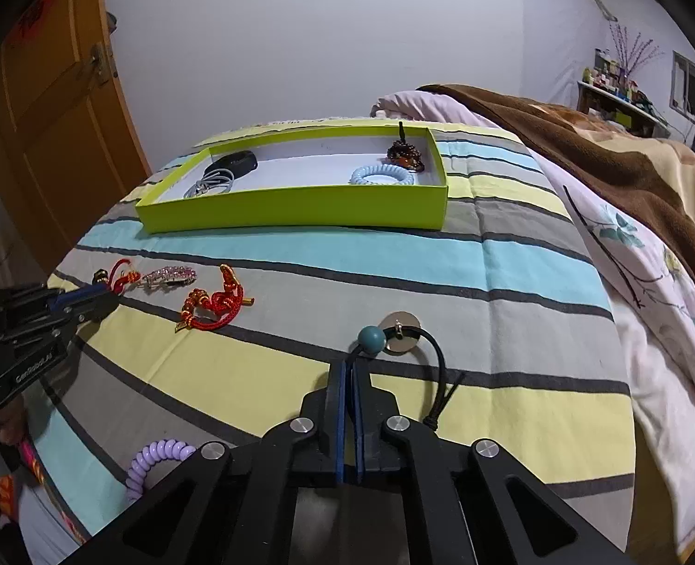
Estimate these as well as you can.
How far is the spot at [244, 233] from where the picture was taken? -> Approx. 21.1 centimeters.
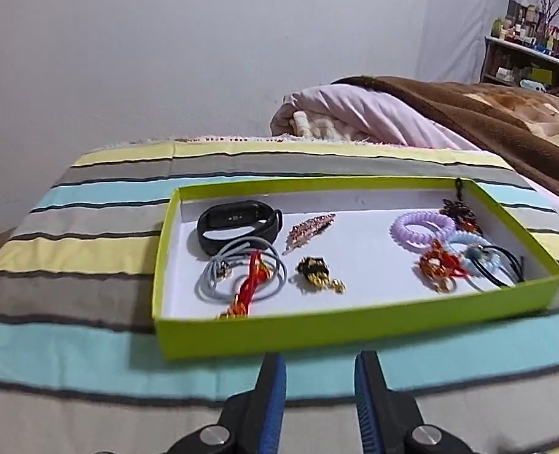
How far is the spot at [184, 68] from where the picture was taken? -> Approx. 119.5 centimeters.
